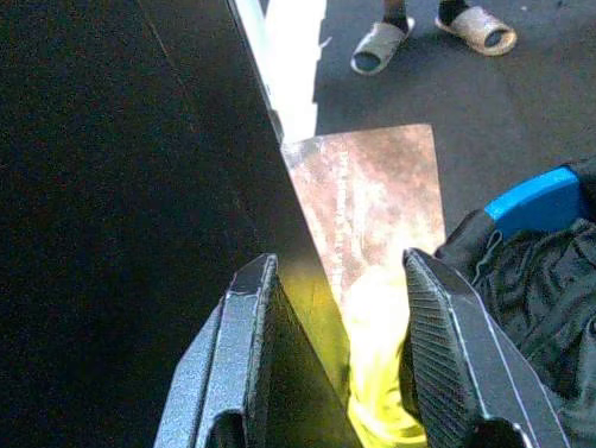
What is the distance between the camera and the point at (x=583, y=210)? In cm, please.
36.9 centimeters, roughly.
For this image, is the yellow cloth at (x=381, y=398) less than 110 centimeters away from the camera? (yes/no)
yes
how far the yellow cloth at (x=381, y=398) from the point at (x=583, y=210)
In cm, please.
About 27.5 centimeters apart.
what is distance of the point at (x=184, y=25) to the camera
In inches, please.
I'd estimate 8.1 inches.
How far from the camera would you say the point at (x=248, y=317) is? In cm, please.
It's about 8.4 centimeters away.
